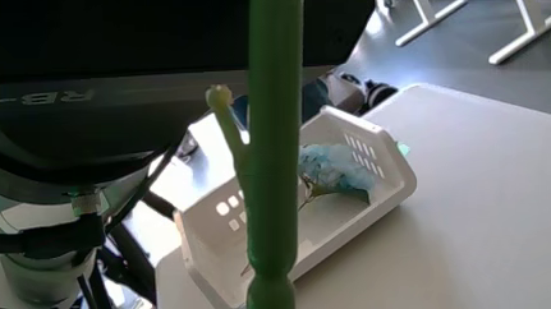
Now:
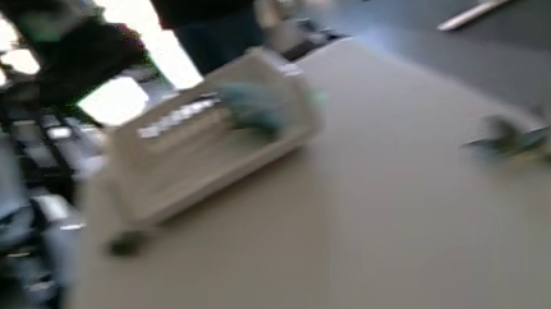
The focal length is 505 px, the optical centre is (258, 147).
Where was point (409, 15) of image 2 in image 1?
[450, 55]
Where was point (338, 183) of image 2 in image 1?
[454, 244]
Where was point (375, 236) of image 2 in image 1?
[522, 304]
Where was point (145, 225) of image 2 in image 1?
out of view
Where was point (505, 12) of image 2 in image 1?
out of view
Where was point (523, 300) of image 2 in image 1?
out of view
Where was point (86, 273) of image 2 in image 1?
out of view
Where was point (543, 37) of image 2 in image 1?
out of view
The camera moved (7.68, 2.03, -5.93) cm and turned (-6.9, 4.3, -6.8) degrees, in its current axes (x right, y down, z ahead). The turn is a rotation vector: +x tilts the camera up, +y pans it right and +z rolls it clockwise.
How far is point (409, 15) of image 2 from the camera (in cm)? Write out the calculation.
Match in image 1: (450, 55)
Lens distortion: small
With the camera's turn undone = (450, 55) rotated by (6.9, -4.3, 6.8) degrees = (425, 15)
Disparity in x = 425 - 409 = 16 px
Pixels from centre = 425 - 258 = 167 px
Depth = (focal length · move right - pixels from centre · move ahead) / disparity = (505 · 7.68 - 167 · (-5.93)) / 16 = (3878.4 - (-990.31)) / 16 = 4868.71 / 16 = 304.3 cm
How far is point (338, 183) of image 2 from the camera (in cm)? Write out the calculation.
Match in image 1: (454, 244)
Lens distortion: small
With the camera's turn undone = (454, 244) rotated by (6.9, -4.3, 6.8) degrees = (400, 200)
Disparity in x = 400 - 338 = 62 px
Pixels from centre = 400 - 258 = 142 px
Depth = (focal length · move right - pixels from centre · move ahead) / disparity = (505 · 7.68 - 142 · (-5.93)) / 62 = (3878.4 - (-842.06)) / 62 = 4720.46 / 62 = 76.1 cm
